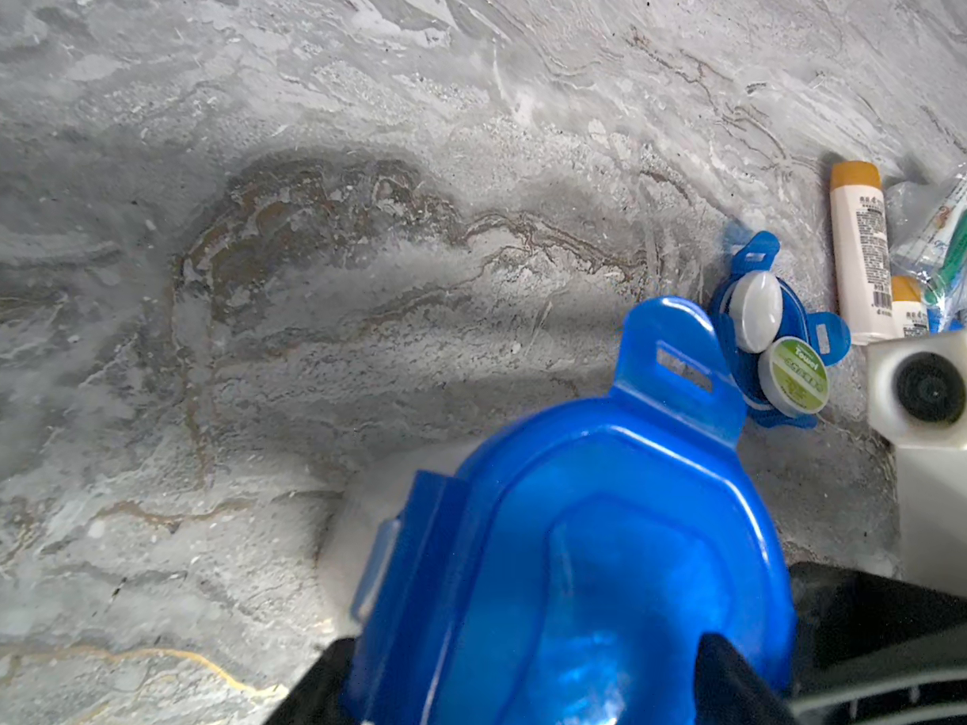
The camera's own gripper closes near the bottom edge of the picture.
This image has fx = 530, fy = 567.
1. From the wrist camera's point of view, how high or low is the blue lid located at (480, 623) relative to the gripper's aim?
1.9 cm up.
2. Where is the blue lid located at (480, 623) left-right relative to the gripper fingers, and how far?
0.8 cm to the left.
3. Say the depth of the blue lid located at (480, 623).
8.1 cm.
